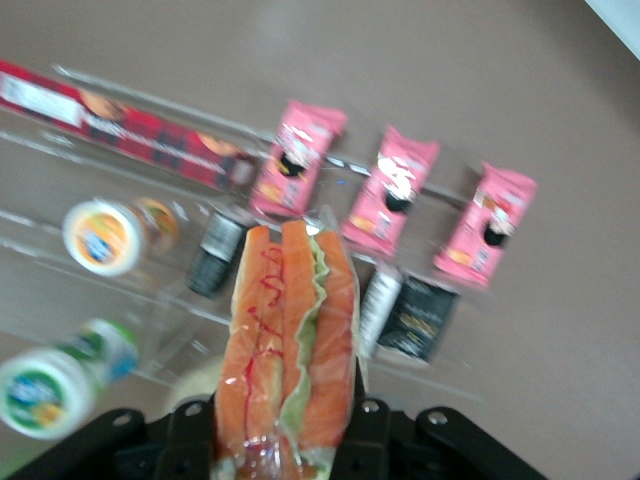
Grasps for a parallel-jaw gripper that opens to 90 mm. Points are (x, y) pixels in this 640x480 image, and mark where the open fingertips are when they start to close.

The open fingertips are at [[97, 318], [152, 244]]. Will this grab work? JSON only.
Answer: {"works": false, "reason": "finger_hits_object"}

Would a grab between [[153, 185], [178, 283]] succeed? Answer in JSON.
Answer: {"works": false, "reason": "slips"}

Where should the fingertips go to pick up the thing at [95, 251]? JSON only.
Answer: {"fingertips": [[110, 189], [135, 279]]}

